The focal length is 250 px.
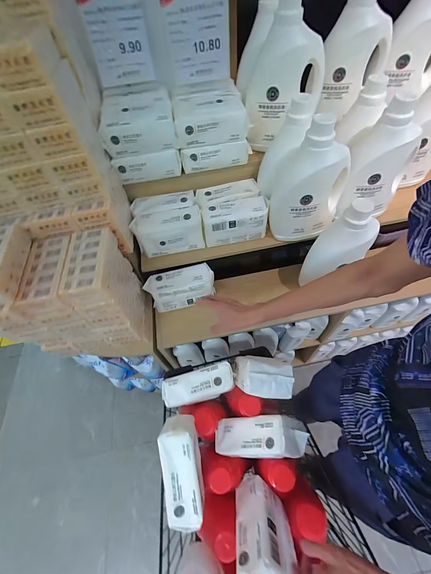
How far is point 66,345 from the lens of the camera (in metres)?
0.666

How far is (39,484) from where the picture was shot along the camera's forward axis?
3.914 ft

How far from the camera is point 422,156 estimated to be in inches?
30.09

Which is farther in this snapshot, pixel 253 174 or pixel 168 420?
pixel 253 174

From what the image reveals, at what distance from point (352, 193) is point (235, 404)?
0.657 m

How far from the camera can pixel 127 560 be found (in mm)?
1050

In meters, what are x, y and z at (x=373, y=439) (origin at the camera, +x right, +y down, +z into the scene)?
(0.232, 0.225, 0.366)

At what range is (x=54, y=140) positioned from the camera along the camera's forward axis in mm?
467

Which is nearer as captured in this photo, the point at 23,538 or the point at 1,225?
the point at 1,225

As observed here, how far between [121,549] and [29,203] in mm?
1416

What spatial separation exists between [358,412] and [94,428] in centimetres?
134.4

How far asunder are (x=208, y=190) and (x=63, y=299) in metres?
0.496

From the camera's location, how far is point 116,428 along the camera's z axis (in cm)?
128.9

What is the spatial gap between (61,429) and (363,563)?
1.441 meters

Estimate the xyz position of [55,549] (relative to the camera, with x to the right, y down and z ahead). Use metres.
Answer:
(-0.699, 1.147, 1.088)

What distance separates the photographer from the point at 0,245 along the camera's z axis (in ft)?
1.689

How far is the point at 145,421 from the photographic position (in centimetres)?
129.6

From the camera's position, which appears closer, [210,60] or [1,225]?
[1,225]

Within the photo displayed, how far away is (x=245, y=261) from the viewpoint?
1100 mm

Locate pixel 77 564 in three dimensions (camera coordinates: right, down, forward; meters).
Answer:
(-0.586, 1.183, 1.061)

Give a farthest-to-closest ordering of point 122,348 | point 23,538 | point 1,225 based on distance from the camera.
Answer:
point 23,538 > point 122,348 > point 1,225

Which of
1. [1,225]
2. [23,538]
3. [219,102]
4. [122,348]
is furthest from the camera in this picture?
[23,538]

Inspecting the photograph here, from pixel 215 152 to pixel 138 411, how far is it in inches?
50.45
